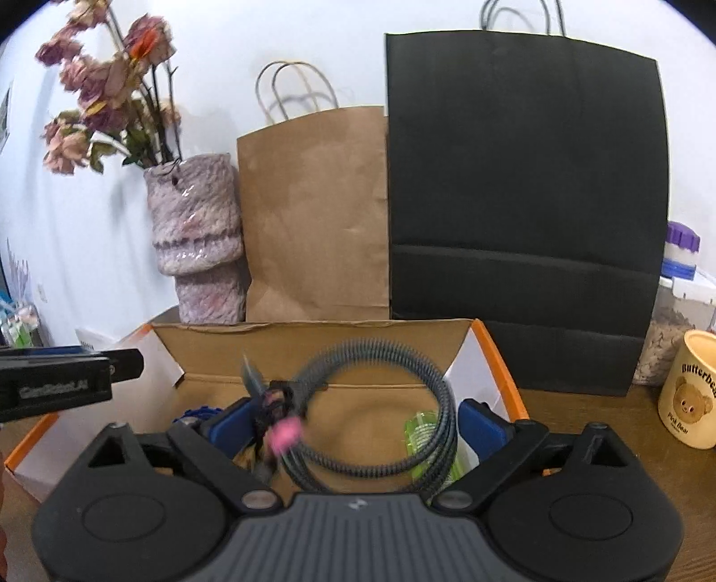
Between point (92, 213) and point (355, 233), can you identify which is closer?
point (355, 233)

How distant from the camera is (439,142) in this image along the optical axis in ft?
0.777

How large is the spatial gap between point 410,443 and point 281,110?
417mm

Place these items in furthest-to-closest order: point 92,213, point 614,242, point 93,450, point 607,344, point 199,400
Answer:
1. point 92,213
2. point 199,400
3. point 607,344
4. point 614,242
5. point 93,450

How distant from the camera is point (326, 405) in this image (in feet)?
0.956

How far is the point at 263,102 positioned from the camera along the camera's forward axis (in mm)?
367

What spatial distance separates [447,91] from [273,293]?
12.23 inches

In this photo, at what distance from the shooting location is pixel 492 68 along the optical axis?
0.193 m

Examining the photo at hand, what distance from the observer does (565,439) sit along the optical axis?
7.8 cm

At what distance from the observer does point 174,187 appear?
331 mm

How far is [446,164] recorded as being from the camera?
0.243 m

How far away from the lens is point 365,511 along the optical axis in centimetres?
5.3

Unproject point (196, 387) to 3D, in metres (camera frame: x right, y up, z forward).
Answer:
(-0.173, -0.069, 0.318)

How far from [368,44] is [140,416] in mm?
475

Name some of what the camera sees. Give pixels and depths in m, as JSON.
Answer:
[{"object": "cardboard box", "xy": [313, 336], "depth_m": 0.294}]

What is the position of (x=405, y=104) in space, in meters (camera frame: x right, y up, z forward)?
(0.038, 0.181, 0.232)

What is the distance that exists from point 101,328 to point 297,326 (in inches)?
35.33

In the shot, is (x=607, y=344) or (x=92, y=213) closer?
(x=607, y=344)
